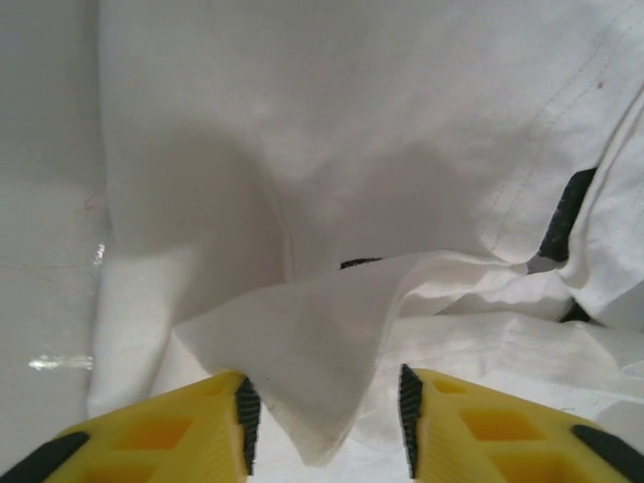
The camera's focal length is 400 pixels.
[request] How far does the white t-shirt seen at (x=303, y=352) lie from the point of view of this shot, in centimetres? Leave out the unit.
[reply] 9.9
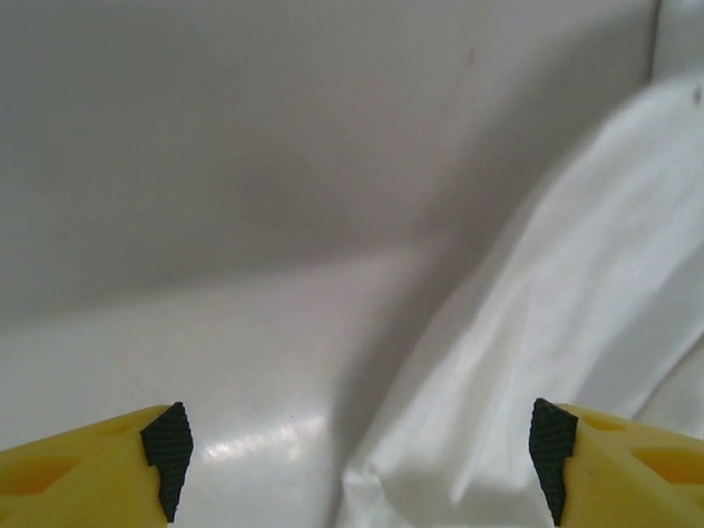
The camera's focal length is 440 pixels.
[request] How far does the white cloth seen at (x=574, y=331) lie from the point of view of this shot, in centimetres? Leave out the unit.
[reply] 16.5
